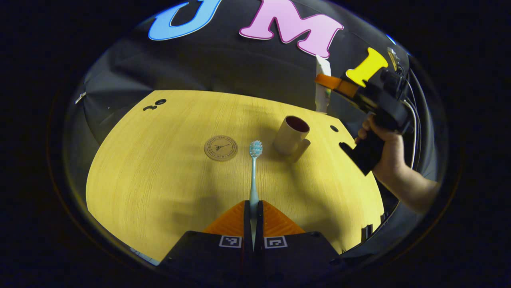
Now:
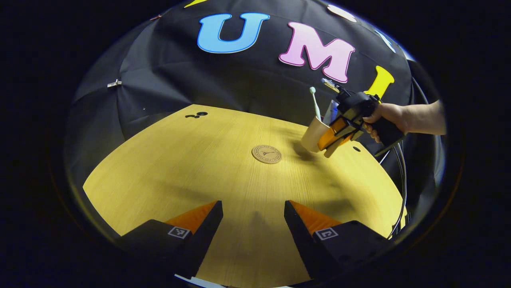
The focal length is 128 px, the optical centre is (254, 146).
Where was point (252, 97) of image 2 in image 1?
[212, 76]
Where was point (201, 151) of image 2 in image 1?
[154, 153]
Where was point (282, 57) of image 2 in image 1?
[243, 31]
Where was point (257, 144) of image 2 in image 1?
[211, 136]
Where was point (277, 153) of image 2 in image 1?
[233, 145]
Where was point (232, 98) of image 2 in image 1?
[191, 80]
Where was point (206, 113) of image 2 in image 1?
[164, 101]
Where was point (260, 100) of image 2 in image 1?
[222, 78]
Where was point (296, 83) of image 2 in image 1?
[262, 58]
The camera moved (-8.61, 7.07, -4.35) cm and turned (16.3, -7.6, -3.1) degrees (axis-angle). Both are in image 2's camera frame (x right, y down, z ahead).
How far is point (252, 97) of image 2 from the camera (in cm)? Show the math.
Same point in image 1: (212, 76)
Lens distortion: too large to triangulate
Depth ≈ 58.3 cm
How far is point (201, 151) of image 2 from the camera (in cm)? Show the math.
Same point in image 1: (154, 153)
Lens distortion: too large to triangulate
Depth ≈ 32.4 cm
